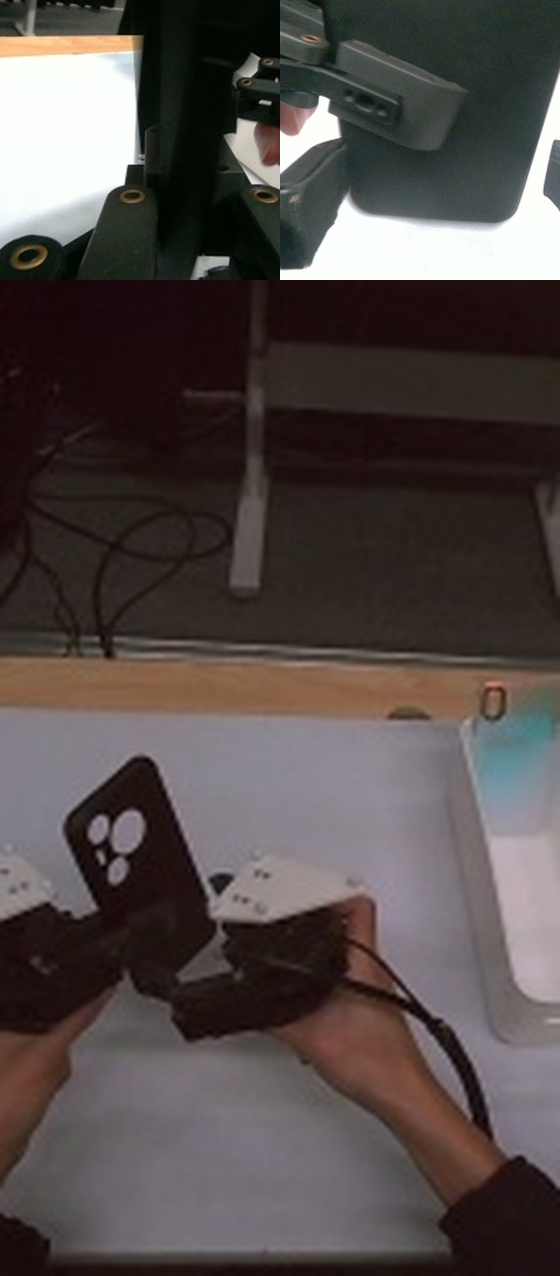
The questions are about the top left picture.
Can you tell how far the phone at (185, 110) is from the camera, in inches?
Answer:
2.4 inches
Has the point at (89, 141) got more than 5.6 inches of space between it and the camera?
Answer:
yes
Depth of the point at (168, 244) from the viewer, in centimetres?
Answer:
8.0 centimetres
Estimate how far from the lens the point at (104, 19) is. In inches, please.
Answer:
98.1 inches
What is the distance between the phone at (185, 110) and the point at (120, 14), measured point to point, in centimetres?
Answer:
285.9 centimetres
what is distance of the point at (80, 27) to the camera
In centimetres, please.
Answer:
220.3 centimetres
